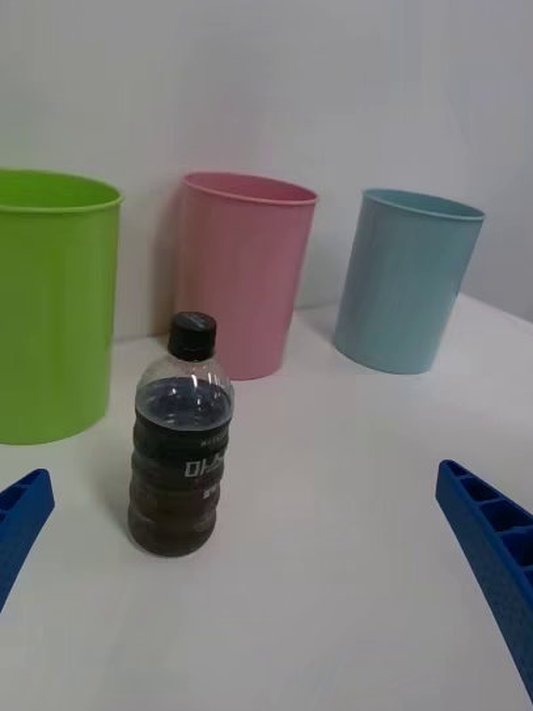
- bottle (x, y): (x=182, y=437)
